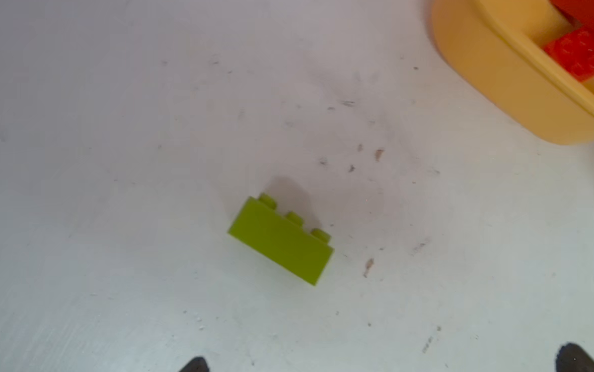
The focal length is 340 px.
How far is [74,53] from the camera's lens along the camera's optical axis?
0.204 m

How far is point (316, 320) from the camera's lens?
0.630ft

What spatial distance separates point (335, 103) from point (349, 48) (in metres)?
0.035

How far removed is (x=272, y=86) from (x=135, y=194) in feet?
0.303

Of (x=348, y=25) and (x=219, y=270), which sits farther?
(x=348, y=25)

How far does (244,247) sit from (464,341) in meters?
0.142

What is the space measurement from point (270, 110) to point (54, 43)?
0.115 meters

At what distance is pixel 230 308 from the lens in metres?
0.191

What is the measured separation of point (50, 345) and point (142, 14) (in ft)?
0.546

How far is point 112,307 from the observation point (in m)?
0.190

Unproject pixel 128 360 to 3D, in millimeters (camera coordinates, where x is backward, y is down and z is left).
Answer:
(-187, 81, 82)

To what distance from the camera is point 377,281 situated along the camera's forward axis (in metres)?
0.196

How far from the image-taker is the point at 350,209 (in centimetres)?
20.0

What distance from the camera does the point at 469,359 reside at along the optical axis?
19.2 centimetres

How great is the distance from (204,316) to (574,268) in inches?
9.28

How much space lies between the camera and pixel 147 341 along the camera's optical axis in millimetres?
188

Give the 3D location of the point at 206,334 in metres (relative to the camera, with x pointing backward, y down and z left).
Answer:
(-0.189, 0.073, 0.045)

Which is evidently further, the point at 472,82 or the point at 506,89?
the point at 472,82

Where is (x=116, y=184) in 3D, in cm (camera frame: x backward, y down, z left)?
(-19.7, -0.1, 9.2)

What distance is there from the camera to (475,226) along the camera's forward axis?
0.662ft
